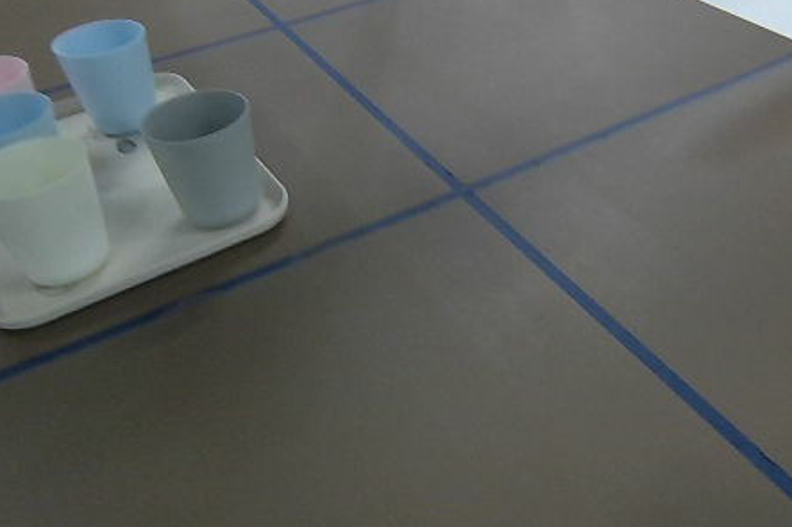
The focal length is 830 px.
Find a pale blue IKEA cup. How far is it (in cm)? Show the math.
Pixel: (102, 56)
Endpoints: (78, 94), (148, 55)
Size in the image = √((148 − 78)² + (94 − 55)²) = 80 px
Actual size ≈ 6.8 cm
Depth = focal length × actual size / size in the image = 830 × 6.8 / 80 = 70.5 cm
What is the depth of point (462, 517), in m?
0.414
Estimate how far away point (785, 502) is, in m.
0.409
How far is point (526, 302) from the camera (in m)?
0.539
